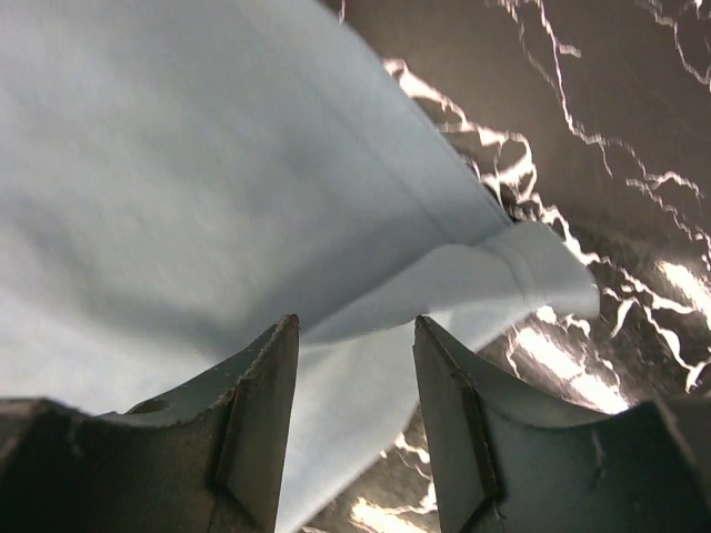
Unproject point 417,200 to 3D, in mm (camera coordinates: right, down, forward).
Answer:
(25, -31, 193)

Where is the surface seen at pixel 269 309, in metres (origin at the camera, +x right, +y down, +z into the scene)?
(-0.042, 0.017, 0.200)

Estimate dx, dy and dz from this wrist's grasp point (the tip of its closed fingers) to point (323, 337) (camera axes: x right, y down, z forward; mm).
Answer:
(-14, 10, 47)

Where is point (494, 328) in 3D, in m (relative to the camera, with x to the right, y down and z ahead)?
(0.065, 0.027, 0.209)

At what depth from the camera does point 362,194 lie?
188 mm

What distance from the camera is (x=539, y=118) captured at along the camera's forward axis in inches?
7.47

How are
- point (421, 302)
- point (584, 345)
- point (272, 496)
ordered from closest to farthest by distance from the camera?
point (272, 496), point (421, 302), point (584, 345)

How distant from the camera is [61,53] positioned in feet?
0.506

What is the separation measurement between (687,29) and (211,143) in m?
0.208

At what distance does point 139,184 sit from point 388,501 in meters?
0.216

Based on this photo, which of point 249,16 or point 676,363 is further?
point 676,363

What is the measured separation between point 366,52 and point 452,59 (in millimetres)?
36

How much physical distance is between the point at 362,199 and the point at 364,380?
0.085 meters

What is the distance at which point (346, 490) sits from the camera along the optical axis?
246mm

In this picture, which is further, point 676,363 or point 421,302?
point 676,363

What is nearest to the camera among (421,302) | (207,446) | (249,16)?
(207,446)

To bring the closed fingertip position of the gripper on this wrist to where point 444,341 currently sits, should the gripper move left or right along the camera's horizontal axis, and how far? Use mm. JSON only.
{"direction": "right", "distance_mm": 25}

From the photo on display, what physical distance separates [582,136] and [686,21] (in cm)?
6.1

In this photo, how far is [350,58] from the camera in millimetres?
170

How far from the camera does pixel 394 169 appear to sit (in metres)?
0.187

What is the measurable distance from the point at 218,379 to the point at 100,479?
0.159 ft

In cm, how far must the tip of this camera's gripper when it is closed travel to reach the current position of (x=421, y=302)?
5.2

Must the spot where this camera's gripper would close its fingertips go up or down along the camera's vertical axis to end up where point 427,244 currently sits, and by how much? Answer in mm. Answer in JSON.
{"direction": "up", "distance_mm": 32}

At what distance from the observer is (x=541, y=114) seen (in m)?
0.189

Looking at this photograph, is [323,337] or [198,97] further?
[323,337]

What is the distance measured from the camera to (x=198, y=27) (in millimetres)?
158

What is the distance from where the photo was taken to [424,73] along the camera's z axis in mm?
176
